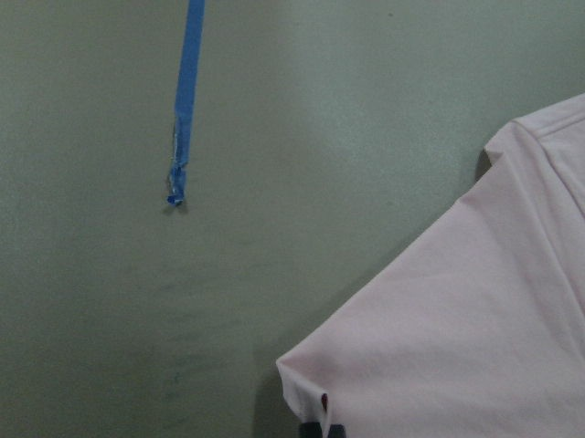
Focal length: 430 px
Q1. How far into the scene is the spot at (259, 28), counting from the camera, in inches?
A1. 10.1 in.

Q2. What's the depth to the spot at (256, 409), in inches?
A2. Approximately 6.6 in.

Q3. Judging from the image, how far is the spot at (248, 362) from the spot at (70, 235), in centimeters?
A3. Looks like 9.9 cm.

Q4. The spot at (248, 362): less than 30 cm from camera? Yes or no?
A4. yes

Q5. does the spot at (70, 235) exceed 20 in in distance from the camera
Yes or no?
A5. no

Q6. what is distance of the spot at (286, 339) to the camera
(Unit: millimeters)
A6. Looks like 180 mm.

